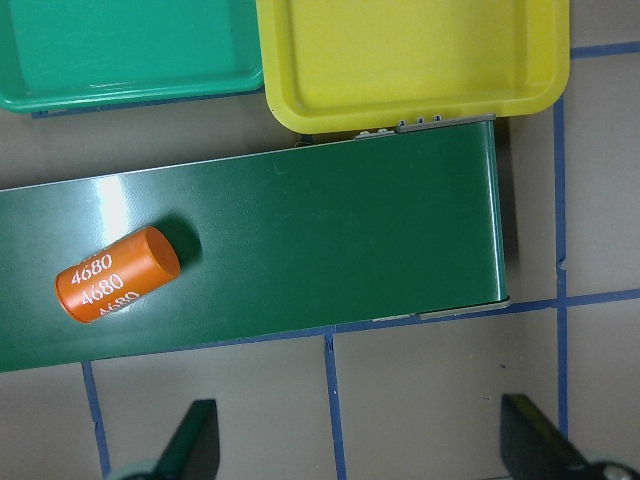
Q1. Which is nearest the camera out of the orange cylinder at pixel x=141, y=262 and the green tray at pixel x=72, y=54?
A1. orange cylinder

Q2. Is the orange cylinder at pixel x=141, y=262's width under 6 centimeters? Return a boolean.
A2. True

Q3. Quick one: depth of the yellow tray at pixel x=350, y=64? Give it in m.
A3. 0.426

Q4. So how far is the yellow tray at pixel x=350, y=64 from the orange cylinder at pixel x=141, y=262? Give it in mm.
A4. 252

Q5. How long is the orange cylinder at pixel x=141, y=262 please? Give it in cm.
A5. 9.7

